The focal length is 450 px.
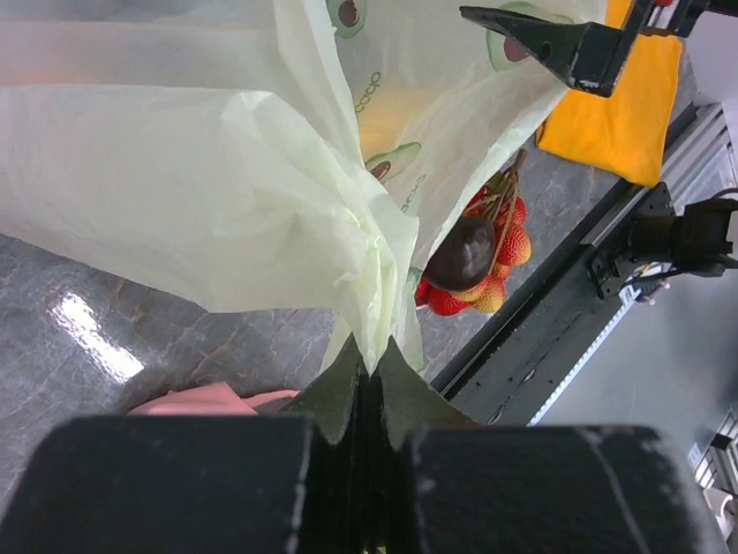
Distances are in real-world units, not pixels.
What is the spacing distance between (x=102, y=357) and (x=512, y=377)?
428 mm

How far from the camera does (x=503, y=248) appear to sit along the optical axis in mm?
394

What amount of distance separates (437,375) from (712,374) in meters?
0.61

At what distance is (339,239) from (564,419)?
1.899 ft

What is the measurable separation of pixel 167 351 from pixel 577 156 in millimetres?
501

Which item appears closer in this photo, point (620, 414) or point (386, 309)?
point (386, 309)

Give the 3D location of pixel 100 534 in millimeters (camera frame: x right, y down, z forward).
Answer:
(-18, 16, 29)

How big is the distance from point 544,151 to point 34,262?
0.51 m

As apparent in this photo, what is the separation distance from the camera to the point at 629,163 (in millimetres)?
596

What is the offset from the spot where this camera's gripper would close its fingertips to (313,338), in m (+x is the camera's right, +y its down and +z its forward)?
(-0.055, 0.036, 0.264)

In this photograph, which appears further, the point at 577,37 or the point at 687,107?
the point at 687,107

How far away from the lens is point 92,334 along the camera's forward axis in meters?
0.33

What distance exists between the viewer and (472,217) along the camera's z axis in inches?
13.32

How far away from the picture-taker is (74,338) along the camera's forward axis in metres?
0.32

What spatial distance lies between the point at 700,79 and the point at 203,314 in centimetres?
82.0

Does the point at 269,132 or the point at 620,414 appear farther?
the point at 620,414

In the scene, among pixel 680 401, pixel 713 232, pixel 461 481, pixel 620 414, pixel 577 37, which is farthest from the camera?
pixel 680 401

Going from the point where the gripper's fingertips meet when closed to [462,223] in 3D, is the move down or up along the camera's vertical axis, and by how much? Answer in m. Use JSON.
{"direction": "up", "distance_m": 0.059}

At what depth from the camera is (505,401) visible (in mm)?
541

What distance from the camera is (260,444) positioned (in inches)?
1.28

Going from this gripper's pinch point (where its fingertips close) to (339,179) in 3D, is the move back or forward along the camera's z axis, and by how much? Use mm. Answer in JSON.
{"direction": "back", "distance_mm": 20}

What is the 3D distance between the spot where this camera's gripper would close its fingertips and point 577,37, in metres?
0.14

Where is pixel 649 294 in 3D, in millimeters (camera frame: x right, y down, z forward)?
(409, 24, 668)

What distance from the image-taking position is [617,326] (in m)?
0.64

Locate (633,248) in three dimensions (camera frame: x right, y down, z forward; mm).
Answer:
(350, -40, 609)

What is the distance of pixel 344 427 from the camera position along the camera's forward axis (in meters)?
0.07

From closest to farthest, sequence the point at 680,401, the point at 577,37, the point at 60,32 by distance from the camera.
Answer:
the point at 577,37, the point at 60,32, the point at 680,401
